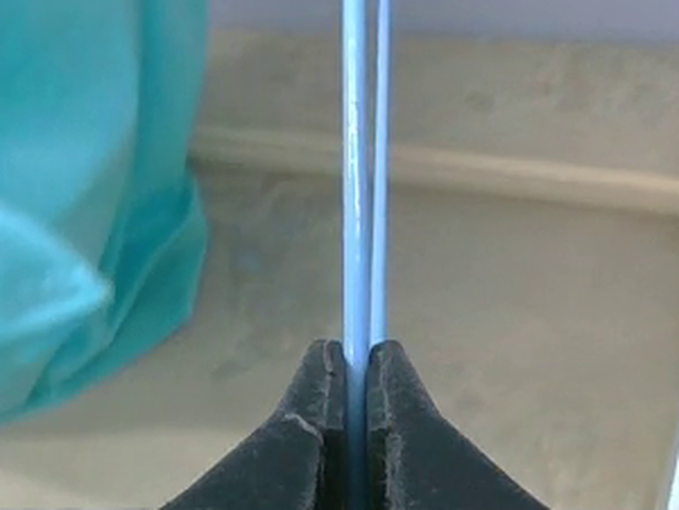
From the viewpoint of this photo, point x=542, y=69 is 758 mm away.
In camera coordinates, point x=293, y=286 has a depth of 696 mm.
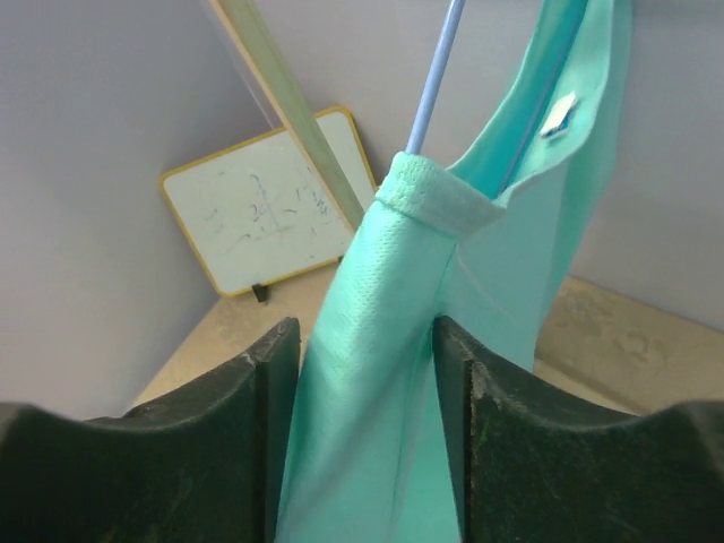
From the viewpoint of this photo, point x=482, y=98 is 446 mm away.
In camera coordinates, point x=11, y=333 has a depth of 565 mm.
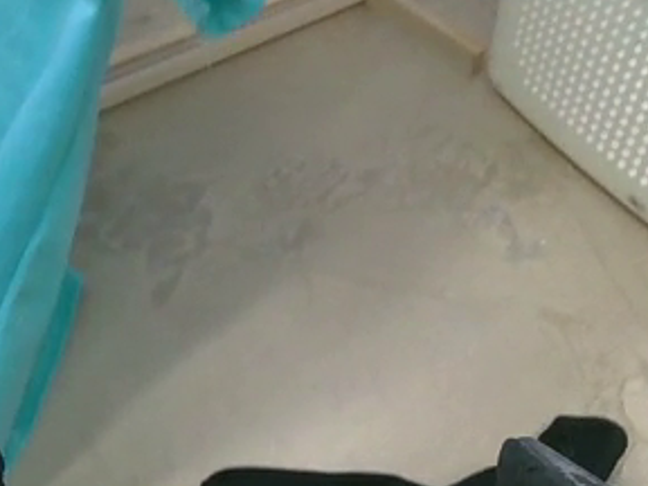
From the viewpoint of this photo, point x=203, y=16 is 309 mm away.
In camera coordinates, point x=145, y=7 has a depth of 777 mm.
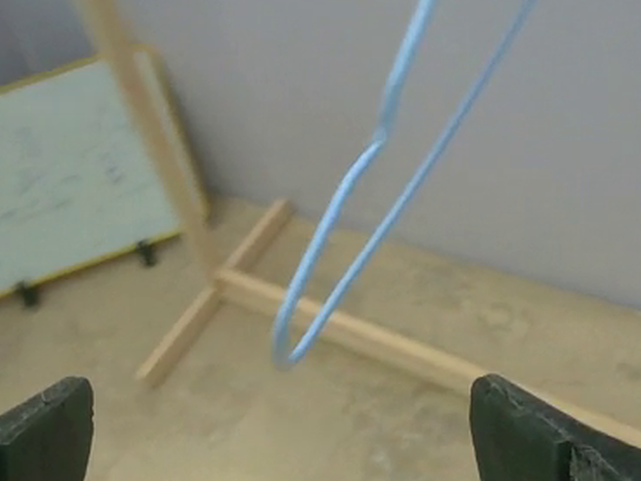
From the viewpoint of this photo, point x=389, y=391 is 636 mm away.
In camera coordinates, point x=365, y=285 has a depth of 730 mm.
